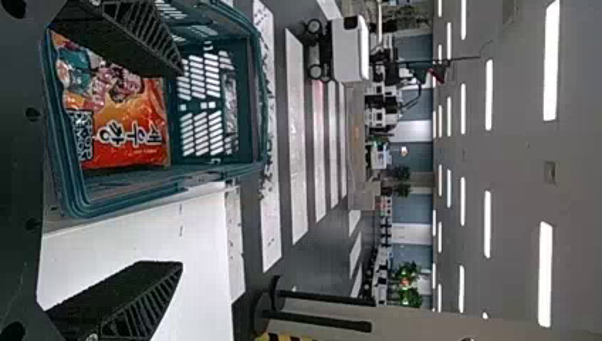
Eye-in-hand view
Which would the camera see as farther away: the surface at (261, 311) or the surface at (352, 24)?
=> The surface at (352, 24).
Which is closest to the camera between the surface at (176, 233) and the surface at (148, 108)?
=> The surface at (148, 108).
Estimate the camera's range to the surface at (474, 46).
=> Roughly 6.49 metres.
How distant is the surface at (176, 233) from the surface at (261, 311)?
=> Roughly 2.20 metres.
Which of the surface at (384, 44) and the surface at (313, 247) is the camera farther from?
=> The surface at (384, 44).
